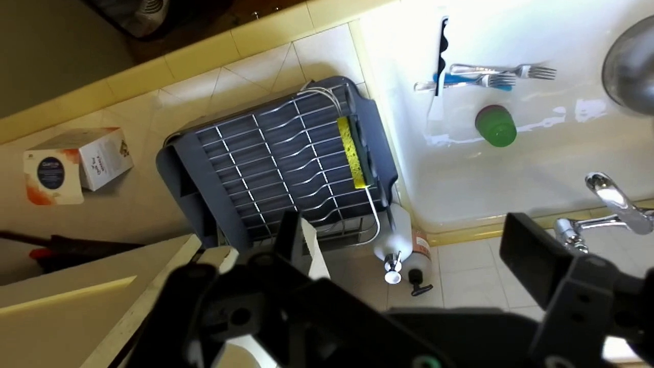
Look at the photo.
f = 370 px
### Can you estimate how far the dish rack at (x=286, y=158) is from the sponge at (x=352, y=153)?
~203 millimeters.

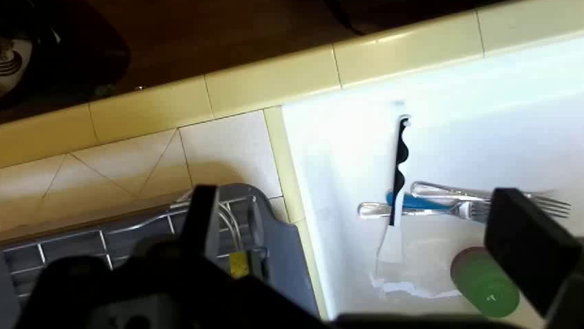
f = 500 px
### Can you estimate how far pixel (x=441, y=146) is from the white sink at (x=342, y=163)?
~146 millimeters.

